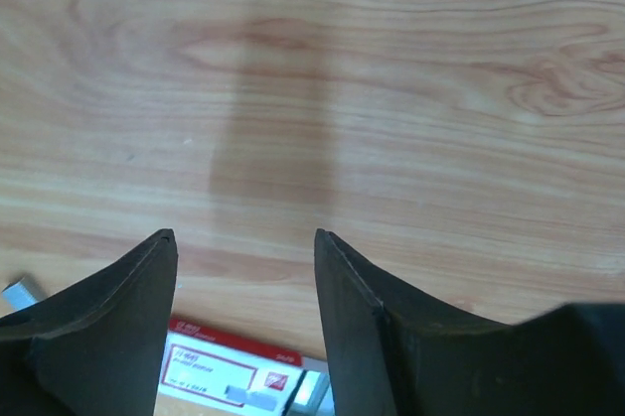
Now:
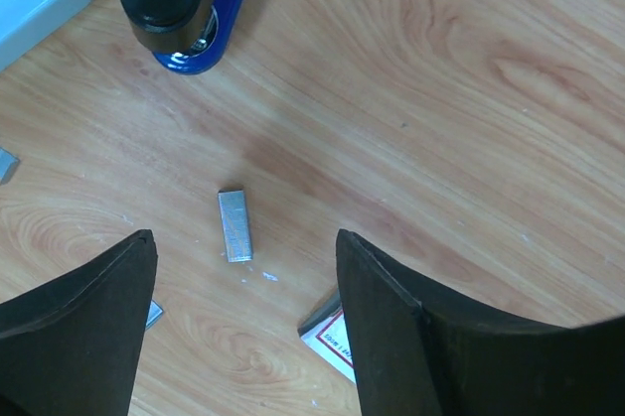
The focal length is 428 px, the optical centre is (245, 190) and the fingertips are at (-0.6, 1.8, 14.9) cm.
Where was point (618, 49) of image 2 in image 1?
out of view
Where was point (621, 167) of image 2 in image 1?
[383, 101]
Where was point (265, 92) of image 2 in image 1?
out of view
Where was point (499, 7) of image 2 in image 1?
out of view
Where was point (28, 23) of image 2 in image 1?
out of view
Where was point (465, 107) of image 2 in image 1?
[180, 113]
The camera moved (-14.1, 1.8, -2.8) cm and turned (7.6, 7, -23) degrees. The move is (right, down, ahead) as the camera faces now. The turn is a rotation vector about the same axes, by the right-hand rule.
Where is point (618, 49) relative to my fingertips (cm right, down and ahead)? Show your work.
Same point in image 1: out of view, so can't triangulate
Depth by eye ≈ 19.0 cm
Right of the camera ≈ 16.8 cm
Down from the camera ≈ -6.4 cm
From the fingertips = (right, down, depth) - fingertips = (16.8, -6.4, 19.0) - (-0.6, 1.8, 14.9) = (17.4, -8.2, 4.1) cm
Between the fingers? no
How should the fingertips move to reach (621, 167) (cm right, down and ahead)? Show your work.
Same point in image 1: (383, 101)
Lens distortion: small
Corrected for the turn = (383, 101) rotated by (-7.6, -7, 23) degrees = (339, 207)
Parallax in x = 339 - 621 = -282 px
Pixels from centre = 339 - 245 = 94 px
Depth = (focal length × move right - pixels from centre × move ahead) / parallax = (428 × (-14.1) - 94 × (-2.8)) / (-282) = (-6034.8 - (-263.2)) / (-282) = -5771.6 / (-282) = 20.5 cm
Right of the camera ≈ 18.3 cm
Down from the camera ≈ -1.1 cm
From the fingertips = (right, down, depth) - fingertips = (18.3, -1.1, 20.5) - (-0.6, 1.8, 14.9) = (18.9, -2.9, 5.6) cm
Between the fingers? no
